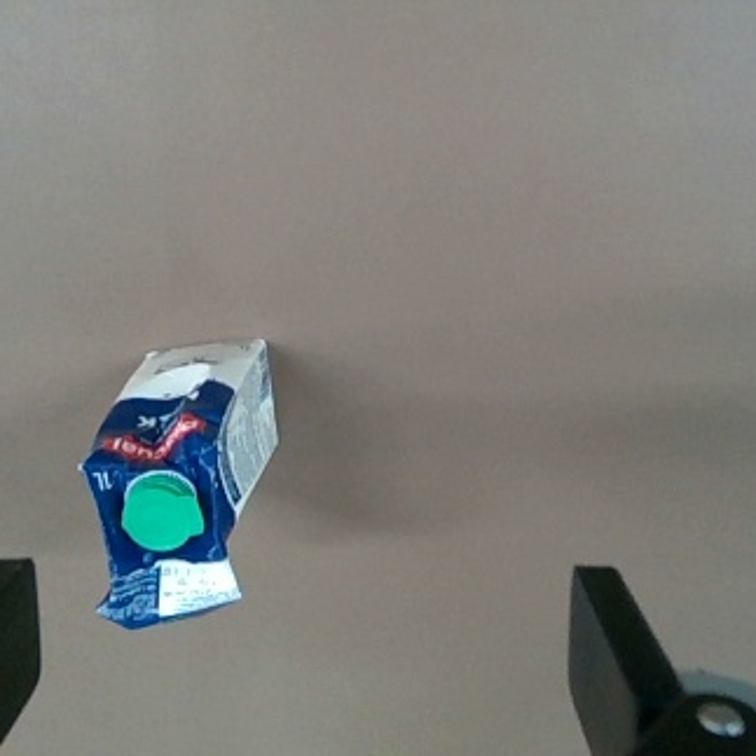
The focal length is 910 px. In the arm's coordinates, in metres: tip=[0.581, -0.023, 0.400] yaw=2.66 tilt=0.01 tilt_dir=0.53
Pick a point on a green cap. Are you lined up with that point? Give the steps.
Green cap: pixel (162, 511)
Where the gripper would land: (353, 273)
Error right in the picture ≈ -0.078 m
Error up in the picture ≈ -0.073 m
Picture right, in the arm's axes = (cos(yaw), sin(yaw)) = (cos(2.66), sin(2.66)) = (-0.886, 0.463)
Picture up, in the arm's axes = (-sin(yaw), cos(yaw)) = (-0.463, -0.886)
Move = error right · picture right + error up · picture up = -0.078 · (-0.886, 0.463) + (-0.073) · (-0.463, -0.886) = (0.103, 0.029) m
Goal = tip + move = (0.581, -0.023) + (0.103, 0.029) = (0.684, 0.006) m
Distance to move = √(0.103² + 0.029²) = 0.107 m
Lined up (within 0.02 m)? 0.107 ≥ 0.02, so no
